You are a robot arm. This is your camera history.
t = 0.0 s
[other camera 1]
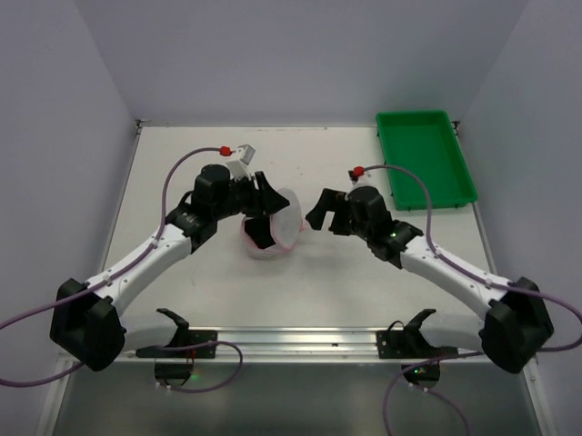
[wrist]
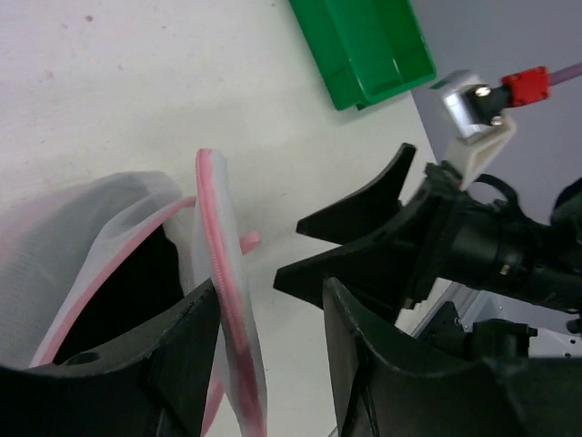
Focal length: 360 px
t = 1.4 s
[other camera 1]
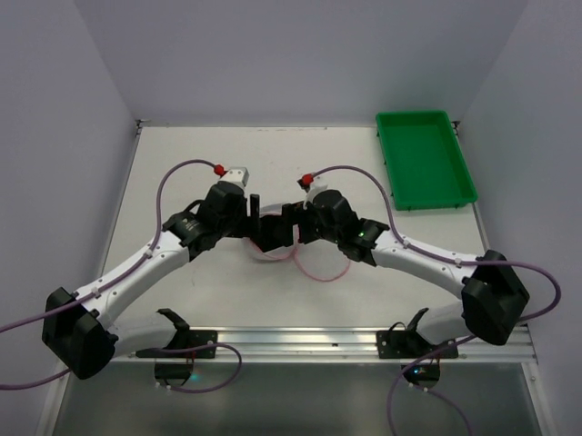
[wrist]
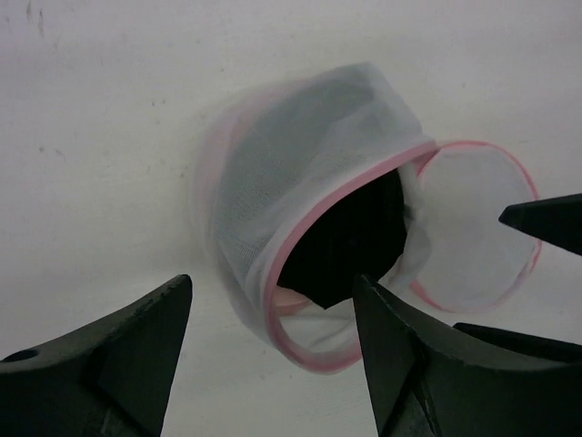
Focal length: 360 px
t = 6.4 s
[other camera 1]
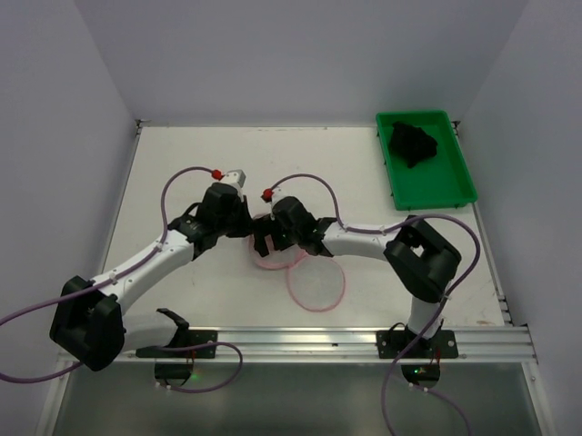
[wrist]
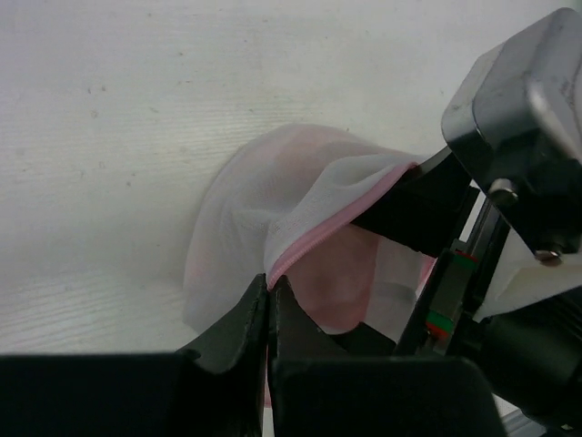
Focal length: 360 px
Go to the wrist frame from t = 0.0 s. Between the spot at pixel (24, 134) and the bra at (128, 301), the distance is 0.151 meters.
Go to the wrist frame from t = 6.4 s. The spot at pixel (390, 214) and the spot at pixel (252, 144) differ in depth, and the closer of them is the spot at pixel (390, 214).
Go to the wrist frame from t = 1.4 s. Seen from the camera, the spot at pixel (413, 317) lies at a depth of 0.098 meters.
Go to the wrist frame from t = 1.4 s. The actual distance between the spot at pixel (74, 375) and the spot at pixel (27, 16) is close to 0.300 meters.
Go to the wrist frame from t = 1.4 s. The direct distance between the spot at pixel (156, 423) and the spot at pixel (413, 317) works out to 0.085 meters.
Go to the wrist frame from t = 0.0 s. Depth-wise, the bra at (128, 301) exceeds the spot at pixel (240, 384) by 0.135 meters.
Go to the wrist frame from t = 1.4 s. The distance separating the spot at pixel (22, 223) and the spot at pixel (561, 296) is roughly 0.486 meters.
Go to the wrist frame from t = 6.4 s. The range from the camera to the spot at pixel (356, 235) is 0.252 meters.
